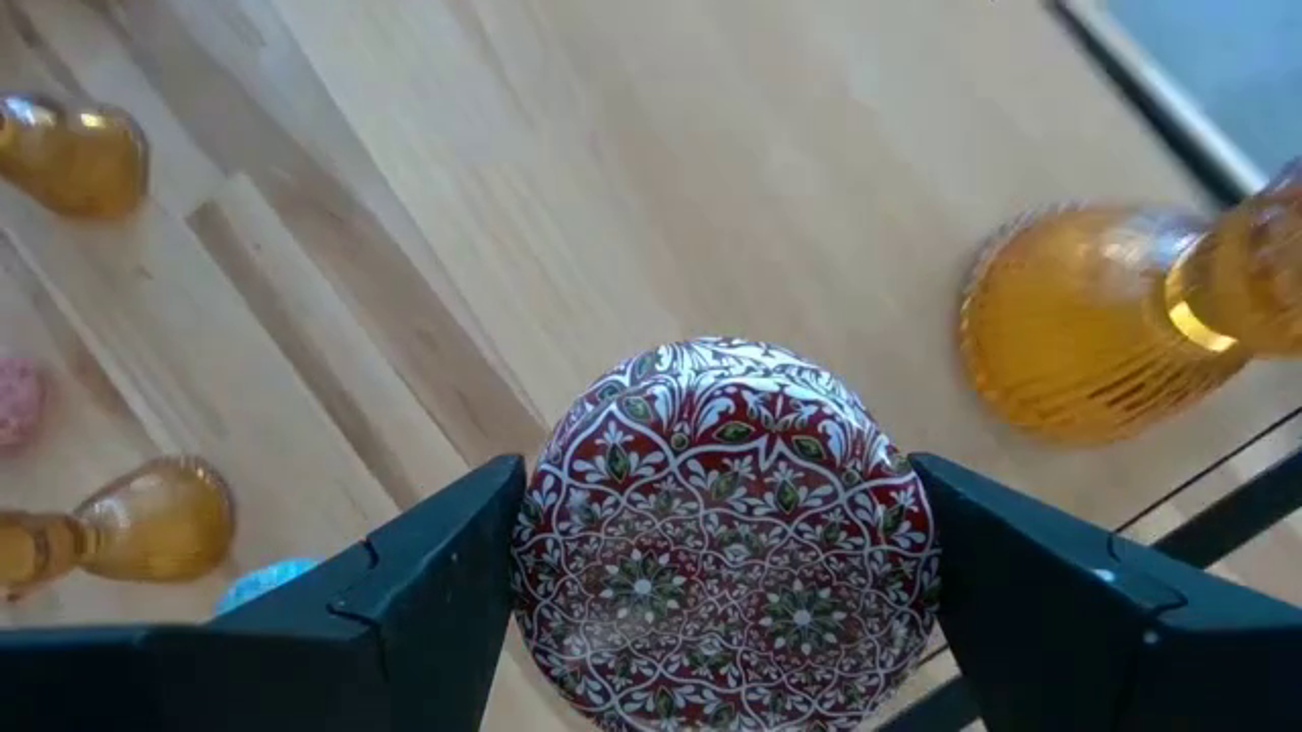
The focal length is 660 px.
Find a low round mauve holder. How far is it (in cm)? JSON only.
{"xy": [725, 550], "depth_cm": 8.3}
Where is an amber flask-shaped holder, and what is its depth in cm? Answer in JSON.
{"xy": [147, 531], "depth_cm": 32.1}
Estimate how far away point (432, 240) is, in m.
0.203
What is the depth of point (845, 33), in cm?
19.5
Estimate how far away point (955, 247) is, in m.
0.188
